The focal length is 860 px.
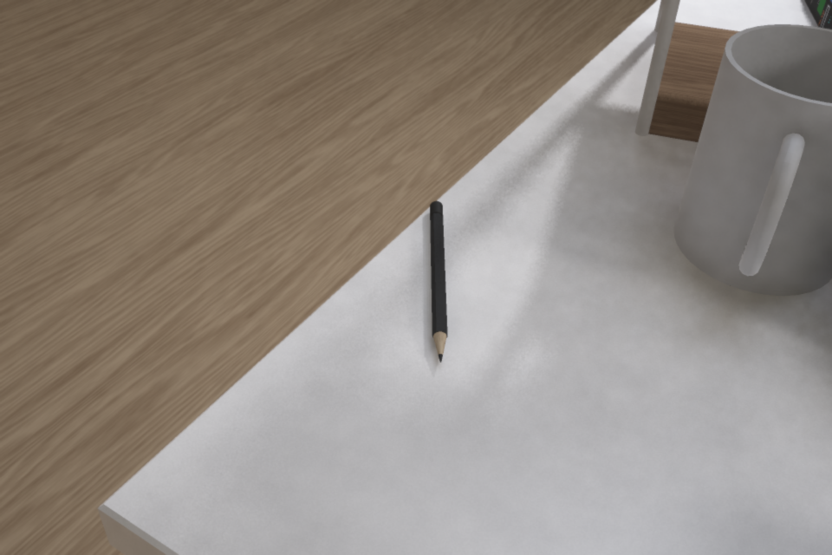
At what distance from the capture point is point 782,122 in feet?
1.331

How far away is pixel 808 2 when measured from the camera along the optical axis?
2.538 feet

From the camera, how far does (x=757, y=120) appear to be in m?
0.414

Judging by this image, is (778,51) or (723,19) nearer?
(778,51)

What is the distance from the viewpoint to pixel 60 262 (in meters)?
1.671

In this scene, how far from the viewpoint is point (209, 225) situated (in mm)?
1780

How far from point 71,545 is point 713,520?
1.077 meters

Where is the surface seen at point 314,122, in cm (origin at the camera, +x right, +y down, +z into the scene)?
(-25.1, -38.1, 211.3)

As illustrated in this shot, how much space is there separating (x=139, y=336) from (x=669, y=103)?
3.799 feet

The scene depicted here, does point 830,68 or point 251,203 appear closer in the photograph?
point 830,68

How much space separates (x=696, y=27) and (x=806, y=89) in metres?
0.253

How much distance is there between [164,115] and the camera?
2113 millimetres

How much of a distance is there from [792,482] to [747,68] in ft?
0.745

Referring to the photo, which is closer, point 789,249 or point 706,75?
point 789,249

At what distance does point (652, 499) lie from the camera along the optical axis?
360mm

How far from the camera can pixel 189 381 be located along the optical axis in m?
1.445

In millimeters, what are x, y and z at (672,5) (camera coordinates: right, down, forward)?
(158, -168, 530)
